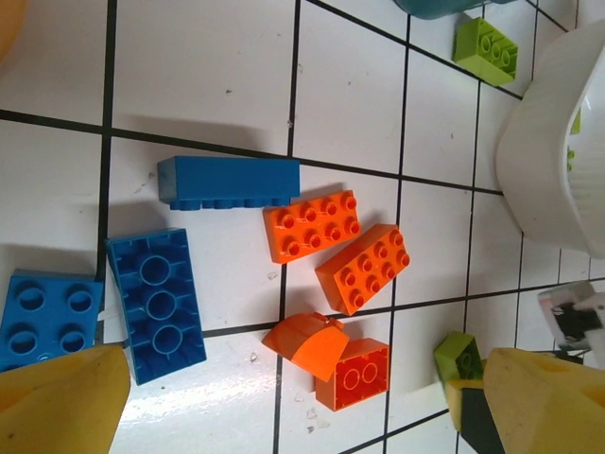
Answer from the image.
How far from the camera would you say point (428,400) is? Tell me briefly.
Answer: The camera is separated from point (428,400) by 0.317 meters.
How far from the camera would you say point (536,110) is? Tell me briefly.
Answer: The camera is separated from point (536,110) by 0.326 meters.
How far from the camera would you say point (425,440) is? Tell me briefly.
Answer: The camera is separated from point (425,440) by 0.317 meters.
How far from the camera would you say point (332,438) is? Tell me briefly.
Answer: The camera is separated from point (332,438) by 0.256 meters.
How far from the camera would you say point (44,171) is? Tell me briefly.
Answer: The camera is separated from point (44,171) by 0.157 meters.
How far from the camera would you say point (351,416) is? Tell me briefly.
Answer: The camera is separated from point (351,416) by 0.266 meters.
